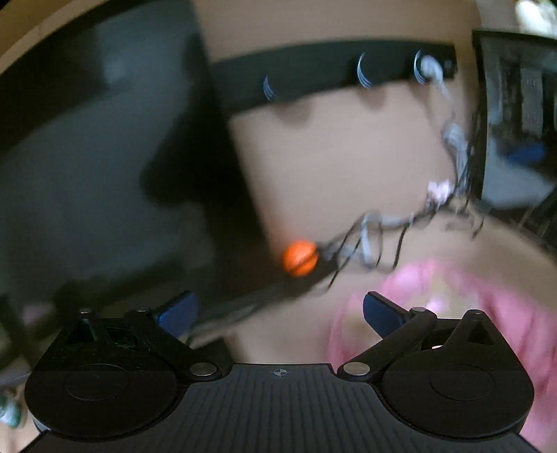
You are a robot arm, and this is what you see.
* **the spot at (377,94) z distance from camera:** 383 millimeters
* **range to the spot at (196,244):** 273 millimeters
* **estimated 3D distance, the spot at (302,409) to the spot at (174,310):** 83 millimeters
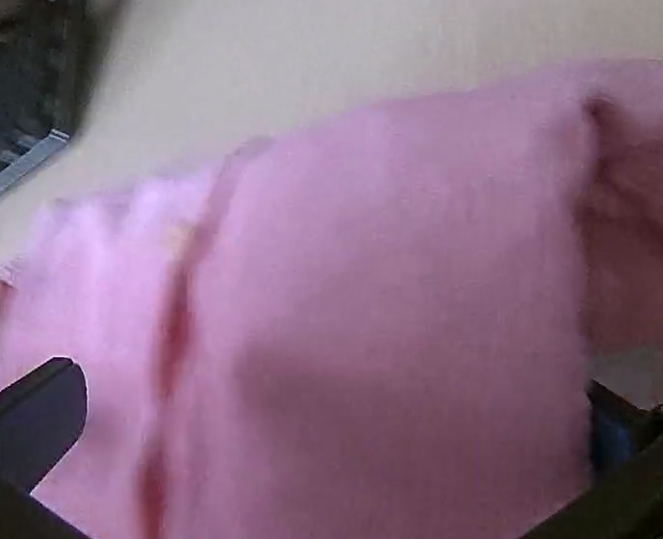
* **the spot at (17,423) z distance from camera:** 107 millimeters
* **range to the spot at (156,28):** 417 millimeters
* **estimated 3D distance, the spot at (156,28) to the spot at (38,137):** 101 millimeters
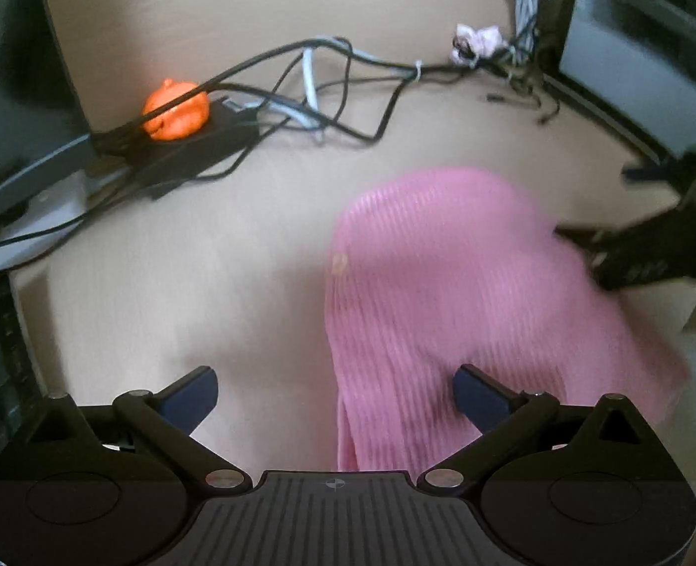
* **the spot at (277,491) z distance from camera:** 58 millimeters
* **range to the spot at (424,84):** 372 millimeters
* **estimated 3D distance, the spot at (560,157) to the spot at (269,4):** 307 millimeters
